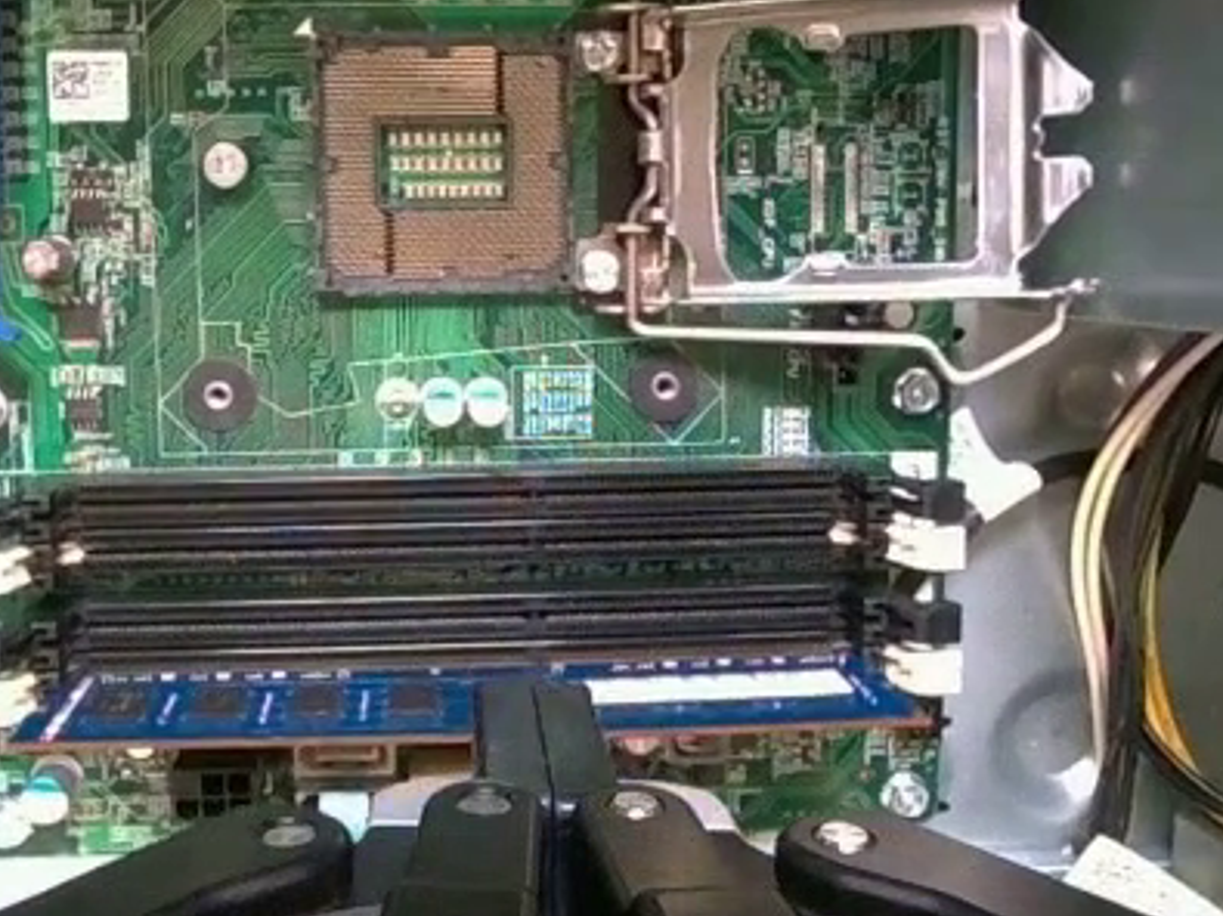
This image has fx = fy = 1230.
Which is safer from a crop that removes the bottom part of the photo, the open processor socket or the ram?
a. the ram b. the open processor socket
b. the open processor socket
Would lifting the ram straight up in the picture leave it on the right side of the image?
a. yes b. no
b. no
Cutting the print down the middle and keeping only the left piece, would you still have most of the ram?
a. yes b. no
a. yes
